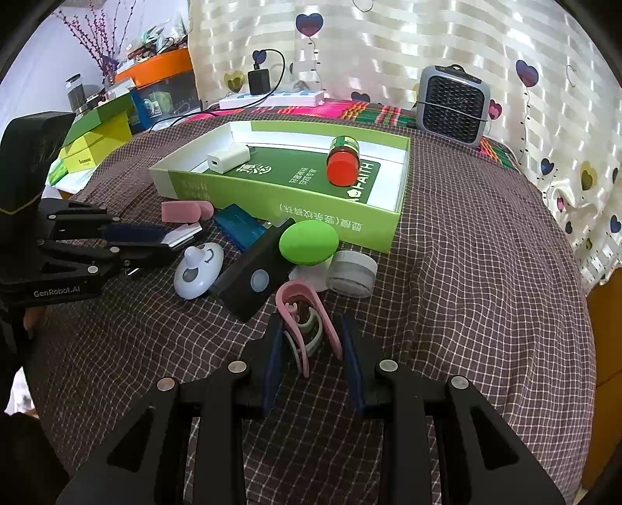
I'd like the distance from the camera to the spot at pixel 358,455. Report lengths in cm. 8.1 centimetres or so.
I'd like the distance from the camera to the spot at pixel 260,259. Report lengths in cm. 13.0 centimetres or so.
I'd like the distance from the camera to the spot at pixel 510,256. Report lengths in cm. 15.4 centimetres or so.
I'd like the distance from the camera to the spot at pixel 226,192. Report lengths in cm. 17.4 centimetres or so.
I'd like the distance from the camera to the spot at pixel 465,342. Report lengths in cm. 11.3 centimetres or so.
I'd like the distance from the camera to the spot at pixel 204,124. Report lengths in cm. 35.4 centimetres or so.
